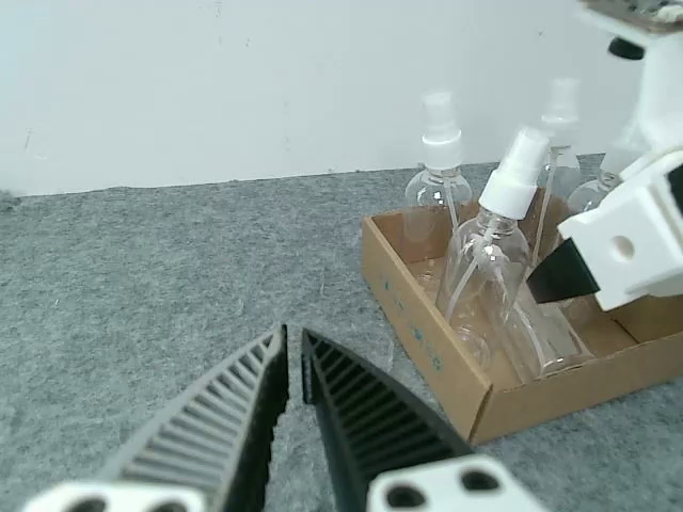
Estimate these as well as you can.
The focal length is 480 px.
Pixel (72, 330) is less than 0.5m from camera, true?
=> Yes
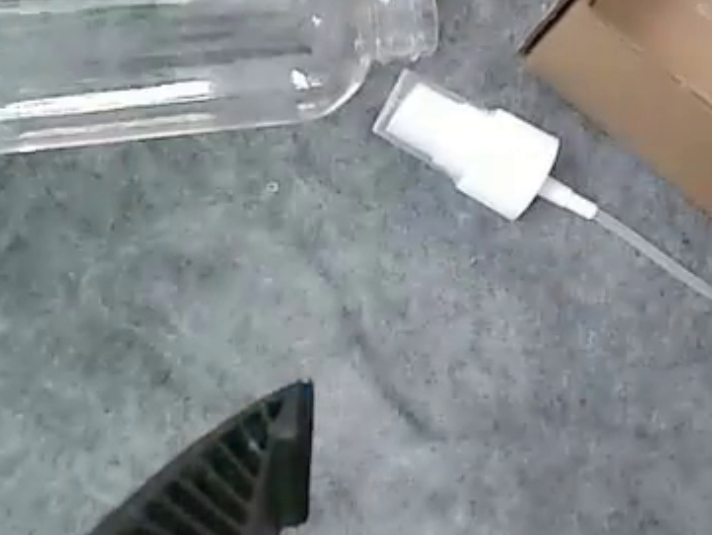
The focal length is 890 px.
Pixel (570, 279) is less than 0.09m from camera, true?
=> No
